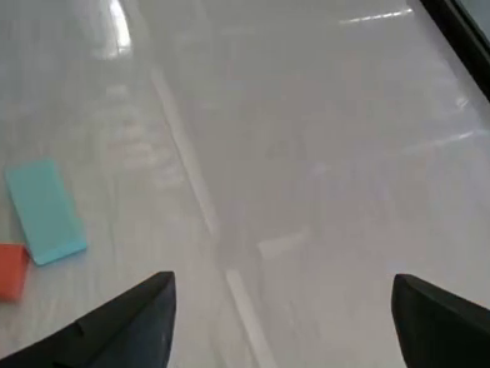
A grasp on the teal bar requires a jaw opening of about 3.2 centimetres.
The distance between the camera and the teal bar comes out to 24.0 centimetres.
